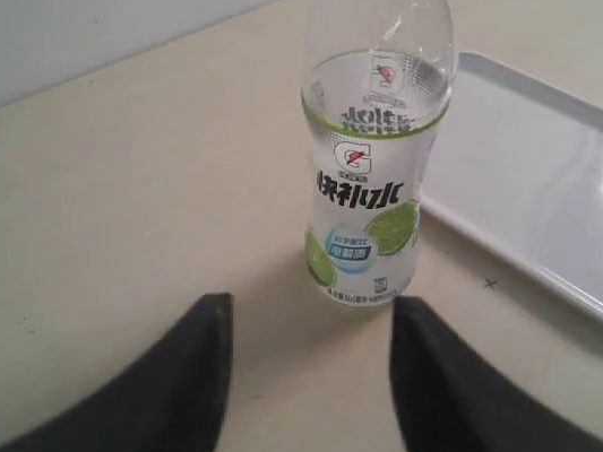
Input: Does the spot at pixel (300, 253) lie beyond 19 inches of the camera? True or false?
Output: false
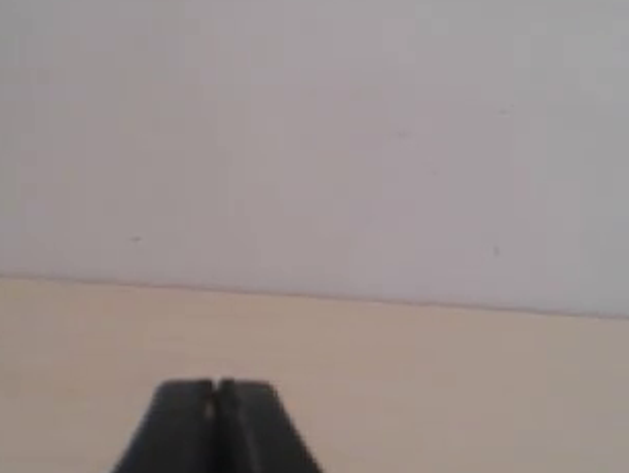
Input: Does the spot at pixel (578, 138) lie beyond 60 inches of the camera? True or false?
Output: false
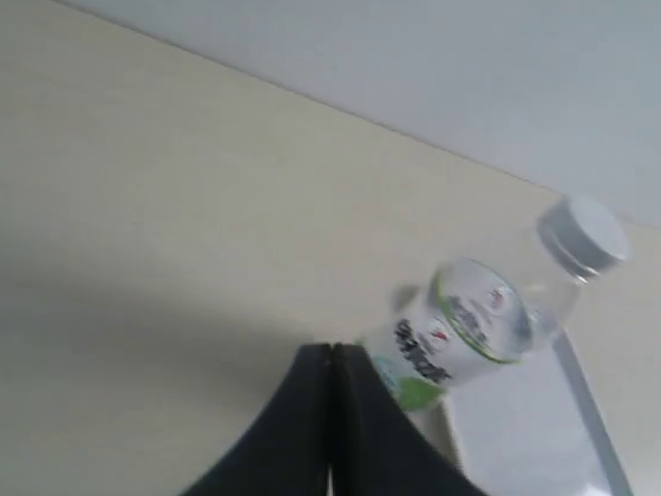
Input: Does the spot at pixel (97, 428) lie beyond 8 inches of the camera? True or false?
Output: true
